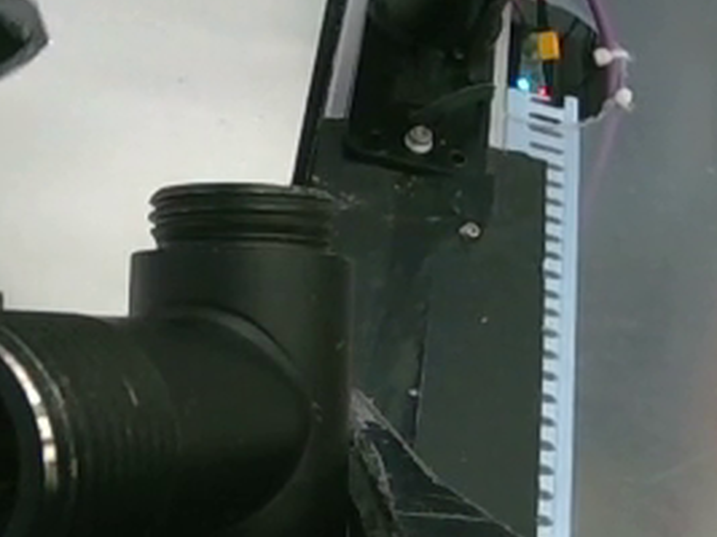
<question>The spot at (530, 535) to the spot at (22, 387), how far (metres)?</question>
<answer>That's roughly 0.38 metres.</answer>
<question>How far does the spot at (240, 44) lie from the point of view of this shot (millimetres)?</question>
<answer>Estimated at 532 millimetres.</answer>
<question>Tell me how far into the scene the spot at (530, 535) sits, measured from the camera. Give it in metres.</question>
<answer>That's 0.42 metres.</answer>
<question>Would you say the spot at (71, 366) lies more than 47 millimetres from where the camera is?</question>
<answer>yes</answer>
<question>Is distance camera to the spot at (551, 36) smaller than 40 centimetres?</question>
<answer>no</answer>
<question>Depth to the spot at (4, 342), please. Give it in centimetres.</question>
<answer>That's 6 centimetres.</answer>
